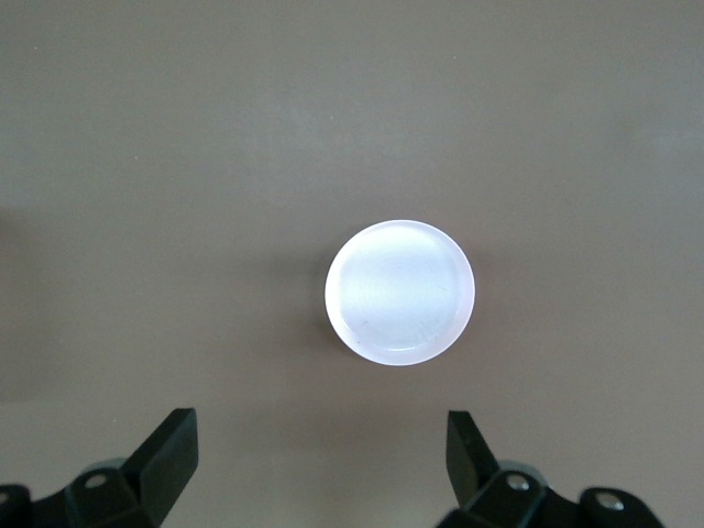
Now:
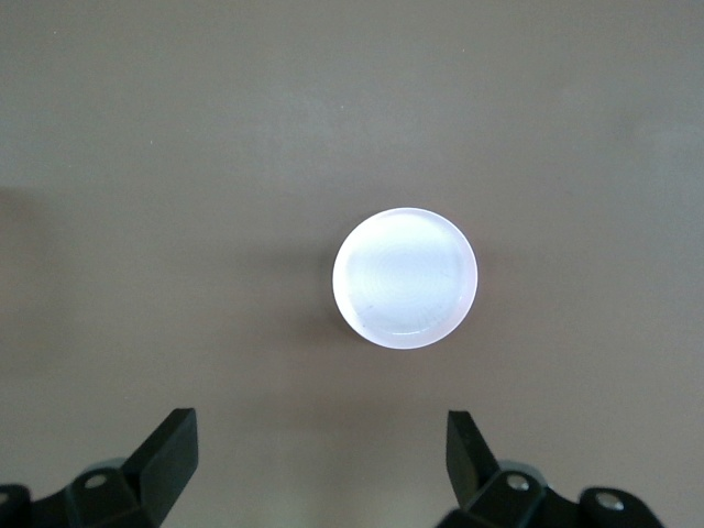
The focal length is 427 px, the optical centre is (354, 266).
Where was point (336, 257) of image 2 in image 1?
[328, 273]
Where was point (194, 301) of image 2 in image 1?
[182, 320]
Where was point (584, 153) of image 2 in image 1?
[582, 160]
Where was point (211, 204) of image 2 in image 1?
[199, 219]
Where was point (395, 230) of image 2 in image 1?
[388, 243]
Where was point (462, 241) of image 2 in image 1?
[458, 253]
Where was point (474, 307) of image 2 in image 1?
[472, 320]
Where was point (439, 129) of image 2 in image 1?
[432, 138]
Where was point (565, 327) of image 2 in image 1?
[567, 339]
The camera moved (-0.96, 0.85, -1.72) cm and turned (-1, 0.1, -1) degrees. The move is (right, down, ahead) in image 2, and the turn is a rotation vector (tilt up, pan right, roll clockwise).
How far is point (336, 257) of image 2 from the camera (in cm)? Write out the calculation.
Same point in image 1: (328, 273)
Lens distortion: small
Corrected for the turn = (328, 273) rotated by (1, -0.1, 1) degrees = (327, 265)
Disparity in x = 327 - 336 = -9 px, too small to triangulate
Depth ~ 55.8 cm
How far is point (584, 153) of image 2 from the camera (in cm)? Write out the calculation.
Same point in image 1: (582, 160)
Lens distortion: small
Corrected for the turn = (582, 160) rotated by (1, -0.1, 1) degrees = (584, 156)
Disparity in y = 156 - 153 = 3 px, too small to triangulate
Depth ~ 53.6 cm
